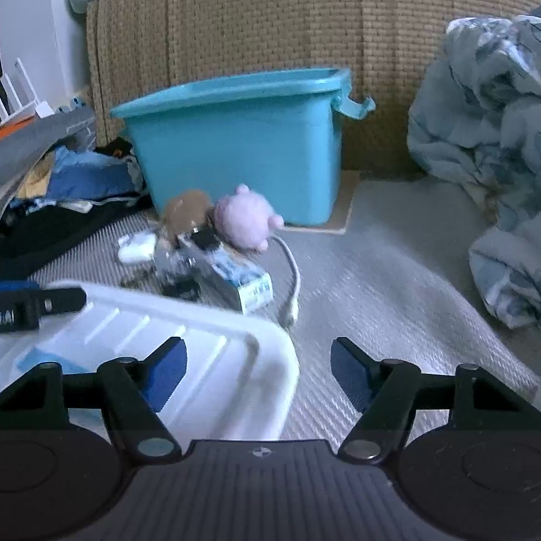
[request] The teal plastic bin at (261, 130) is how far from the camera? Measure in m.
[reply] Around 0.310m.
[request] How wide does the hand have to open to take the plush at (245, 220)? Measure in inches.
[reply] roughly 2.2in
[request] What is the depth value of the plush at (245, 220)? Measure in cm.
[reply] Around 30.6cm.
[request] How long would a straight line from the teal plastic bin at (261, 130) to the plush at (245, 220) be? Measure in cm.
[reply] About 8.7cm apart.
